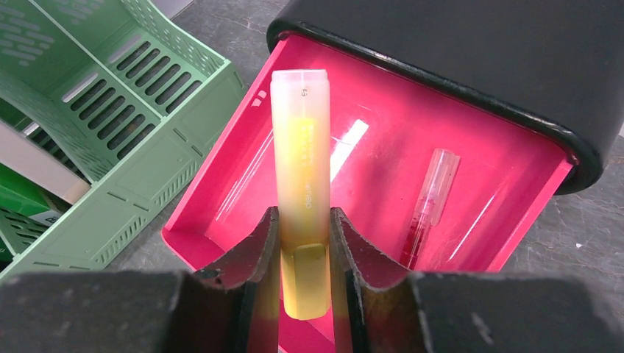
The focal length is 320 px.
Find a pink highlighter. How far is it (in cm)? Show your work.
Pixel: (445, 159)
Opposite edges: (416, 205), (441, 214)
Apparent size = √((441 − 416)² + (214 − 205)²) = 27 px
Real size ≈ 1.5 cm
Depth = focal length × real size ÷ apparent size = 320 × 1.5 ÷ 27 = 17.8 cm
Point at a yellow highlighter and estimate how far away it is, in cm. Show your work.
Pixel: (299, 86)
Opposite edges: (277, 195), (329, 194)
Apparent size = √((329 − 277)² + (195 − 194)²) = 52 px
Real size ≈ 2.1 cm
Depth = focal length × real size ÷ apparent size = 320 × 2.1 ÷ 52 = 12.9 cm
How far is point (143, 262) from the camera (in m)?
0.332
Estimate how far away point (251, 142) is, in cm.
22.1
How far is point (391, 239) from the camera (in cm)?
19.6
